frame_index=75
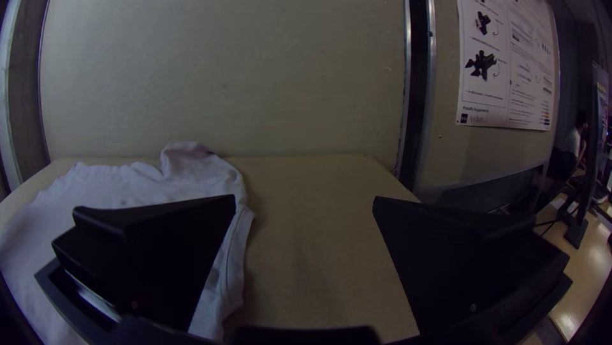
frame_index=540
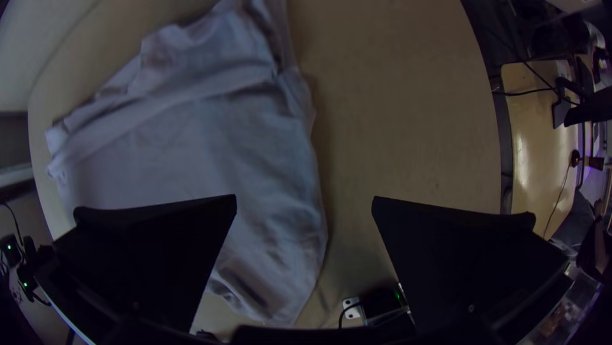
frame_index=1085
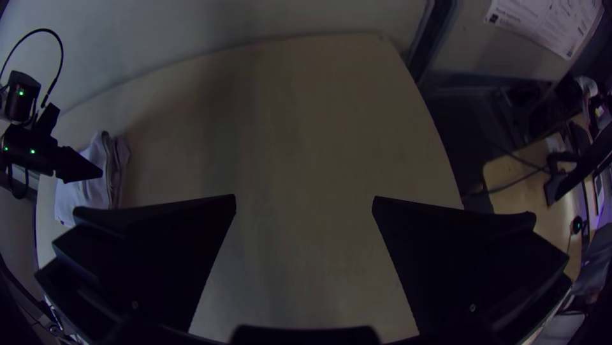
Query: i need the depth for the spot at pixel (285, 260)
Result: ~10.5 in
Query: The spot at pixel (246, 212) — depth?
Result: ~11.6 in
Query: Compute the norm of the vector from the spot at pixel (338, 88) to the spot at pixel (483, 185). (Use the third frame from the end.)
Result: ~31.3 in
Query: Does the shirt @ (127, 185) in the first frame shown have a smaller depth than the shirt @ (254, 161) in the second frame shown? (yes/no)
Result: no
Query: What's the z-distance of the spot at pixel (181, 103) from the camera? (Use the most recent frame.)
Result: ~14.9 in
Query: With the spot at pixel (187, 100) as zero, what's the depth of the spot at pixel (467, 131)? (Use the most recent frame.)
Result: ~37.7 in
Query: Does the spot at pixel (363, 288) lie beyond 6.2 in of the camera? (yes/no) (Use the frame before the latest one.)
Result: yes
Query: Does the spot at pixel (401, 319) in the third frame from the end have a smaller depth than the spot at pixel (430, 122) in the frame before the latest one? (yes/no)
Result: yes
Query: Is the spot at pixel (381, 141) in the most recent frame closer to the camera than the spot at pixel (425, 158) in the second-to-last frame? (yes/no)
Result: no
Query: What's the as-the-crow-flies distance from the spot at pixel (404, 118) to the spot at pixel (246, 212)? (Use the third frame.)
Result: ~11.8 in
